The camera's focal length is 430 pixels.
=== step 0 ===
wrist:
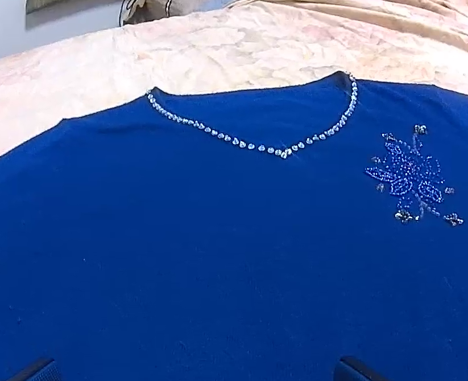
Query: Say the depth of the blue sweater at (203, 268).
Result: 21.1 cm.
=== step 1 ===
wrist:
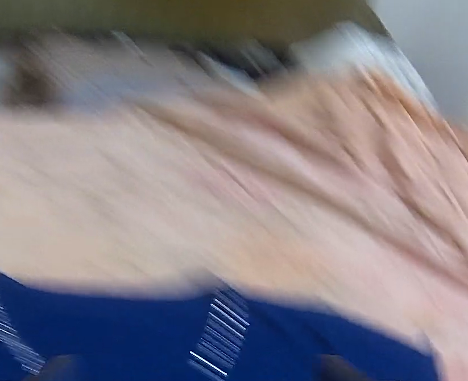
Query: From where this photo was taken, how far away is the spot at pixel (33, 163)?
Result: 45.2 cm.
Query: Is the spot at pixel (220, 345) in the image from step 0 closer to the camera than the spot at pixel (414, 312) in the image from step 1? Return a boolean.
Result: True
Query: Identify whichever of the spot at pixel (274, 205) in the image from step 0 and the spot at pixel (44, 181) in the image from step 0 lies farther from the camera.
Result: The spot at pixel (44, 181) in the image from step 0.
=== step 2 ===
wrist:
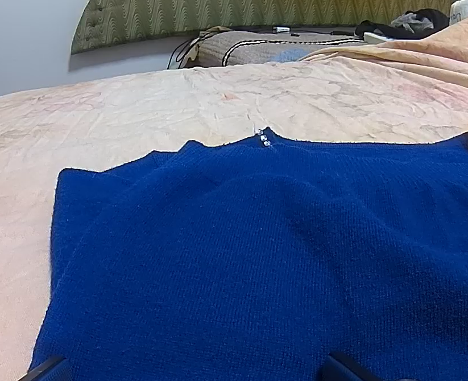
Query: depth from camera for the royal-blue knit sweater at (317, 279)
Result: 17.3 cm.
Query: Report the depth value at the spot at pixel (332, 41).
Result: 117.6 cm.
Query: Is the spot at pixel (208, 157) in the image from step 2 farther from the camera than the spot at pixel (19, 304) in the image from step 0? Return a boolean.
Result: True
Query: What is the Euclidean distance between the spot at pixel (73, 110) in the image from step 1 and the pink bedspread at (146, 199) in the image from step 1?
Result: 47.2 cm.
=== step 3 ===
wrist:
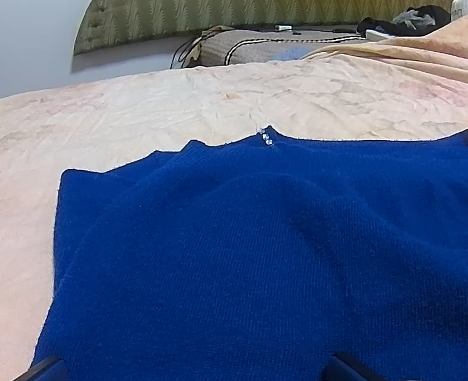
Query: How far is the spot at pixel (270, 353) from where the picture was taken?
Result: 14.3 cm.
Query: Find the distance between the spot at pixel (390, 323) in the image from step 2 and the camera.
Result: 15.2 cm.
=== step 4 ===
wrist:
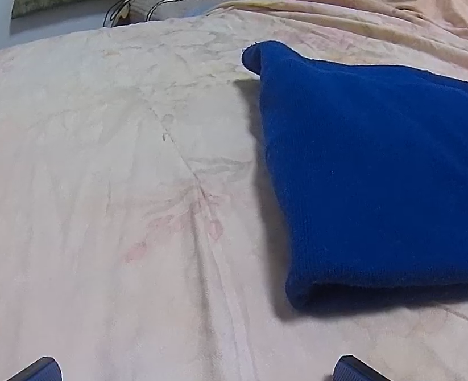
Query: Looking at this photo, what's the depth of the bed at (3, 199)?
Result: 25.8 cm.
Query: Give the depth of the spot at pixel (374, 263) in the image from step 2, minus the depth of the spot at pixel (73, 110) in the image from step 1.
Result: -64.4 cm.
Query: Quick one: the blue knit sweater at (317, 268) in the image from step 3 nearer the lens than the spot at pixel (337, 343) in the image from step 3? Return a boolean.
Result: False
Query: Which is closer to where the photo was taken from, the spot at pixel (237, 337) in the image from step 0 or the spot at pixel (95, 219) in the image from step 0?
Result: The spot at pixel (237, 337) in the image from step 0.
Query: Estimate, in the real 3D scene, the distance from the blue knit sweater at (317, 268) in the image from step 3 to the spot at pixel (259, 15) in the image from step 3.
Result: 138.6 cm.
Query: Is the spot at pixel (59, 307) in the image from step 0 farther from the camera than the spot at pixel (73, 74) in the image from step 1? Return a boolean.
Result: False
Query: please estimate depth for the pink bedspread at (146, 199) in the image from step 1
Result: 44.0 cm.
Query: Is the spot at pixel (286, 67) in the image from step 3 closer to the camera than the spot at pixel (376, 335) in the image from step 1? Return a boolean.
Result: False
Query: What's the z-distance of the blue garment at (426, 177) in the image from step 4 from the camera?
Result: 21.7 cm.
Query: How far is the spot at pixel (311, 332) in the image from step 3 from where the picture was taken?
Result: 14.9 cm.
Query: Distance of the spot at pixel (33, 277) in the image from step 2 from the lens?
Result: 19.9 cm.
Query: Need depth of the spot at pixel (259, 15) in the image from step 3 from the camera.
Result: 139.8 cm.
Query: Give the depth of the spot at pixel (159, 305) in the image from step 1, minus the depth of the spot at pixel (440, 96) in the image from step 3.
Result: -16.8 cm.
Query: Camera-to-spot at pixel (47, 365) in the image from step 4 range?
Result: 12.3 cm.
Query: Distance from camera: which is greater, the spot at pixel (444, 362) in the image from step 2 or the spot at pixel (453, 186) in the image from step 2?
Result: The spot at pixel (453, 186) in the image from step 2.
